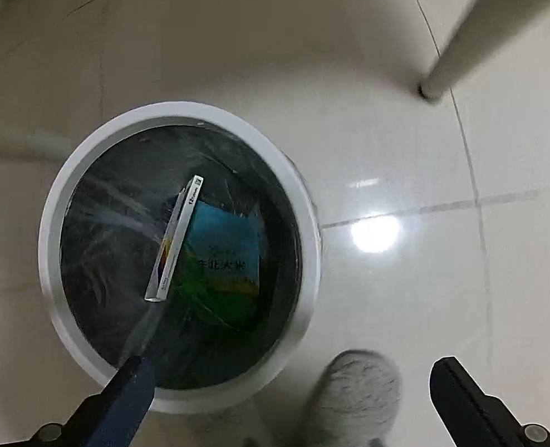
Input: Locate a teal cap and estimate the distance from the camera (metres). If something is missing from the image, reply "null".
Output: null
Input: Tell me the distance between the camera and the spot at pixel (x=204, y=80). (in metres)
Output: Roughly 0.504 m.
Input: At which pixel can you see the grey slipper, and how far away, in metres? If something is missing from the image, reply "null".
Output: (x=358, y=403), 0.411 m
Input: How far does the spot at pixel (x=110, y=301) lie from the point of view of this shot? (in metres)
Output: Roughly 0.328 m.
